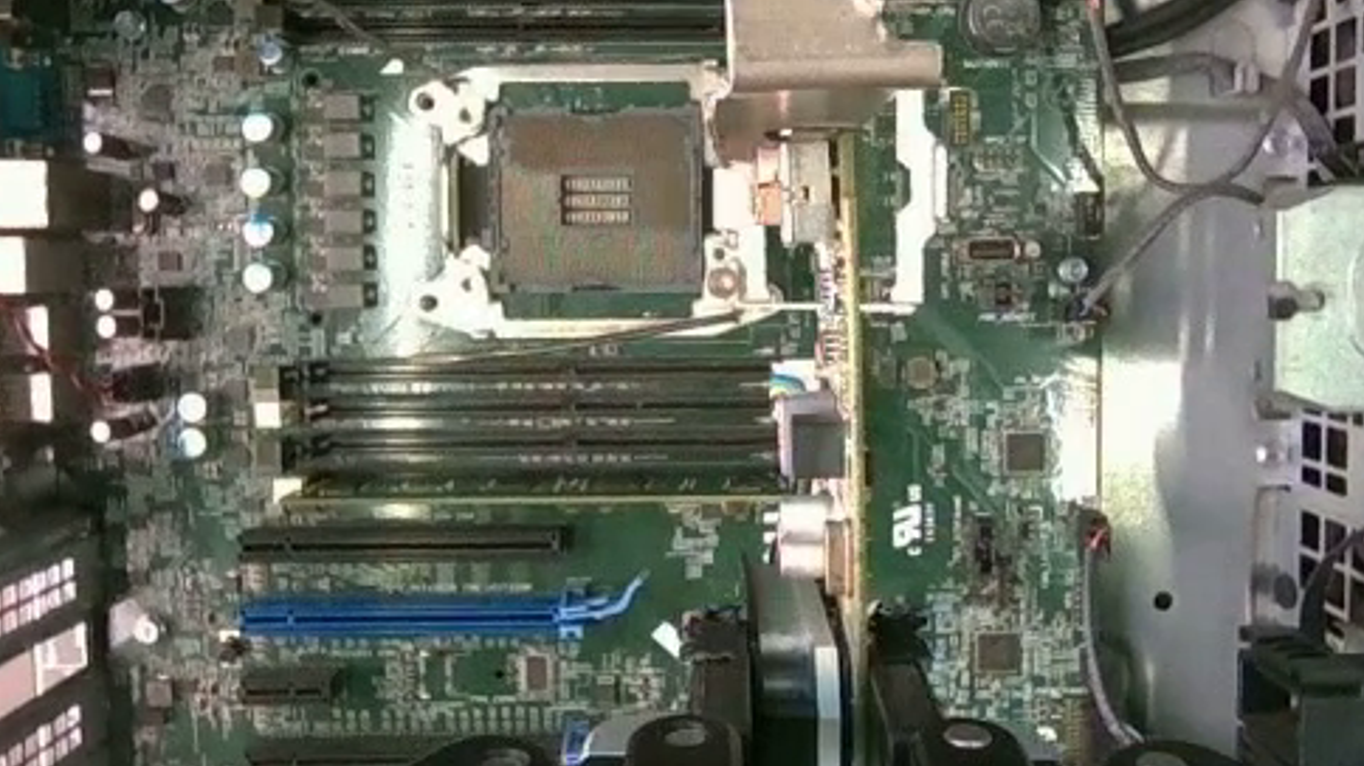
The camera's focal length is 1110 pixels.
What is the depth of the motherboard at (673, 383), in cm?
30.4
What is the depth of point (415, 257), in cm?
30.9
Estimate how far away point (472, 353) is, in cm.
30.9
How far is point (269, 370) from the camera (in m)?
0.295
